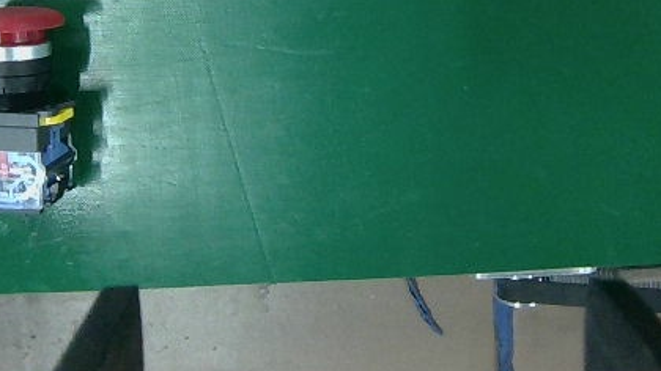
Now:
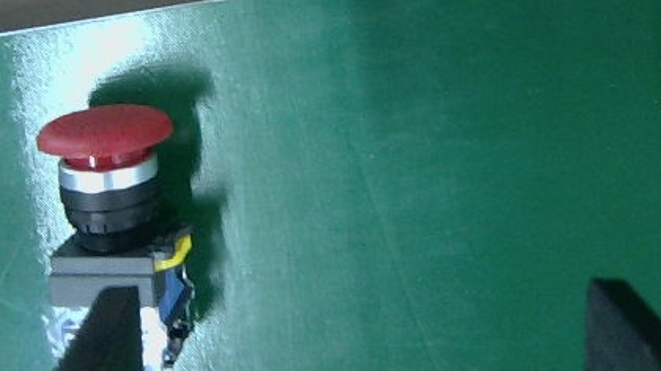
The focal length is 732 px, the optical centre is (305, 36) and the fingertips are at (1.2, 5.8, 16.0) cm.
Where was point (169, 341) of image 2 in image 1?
[48, 182]
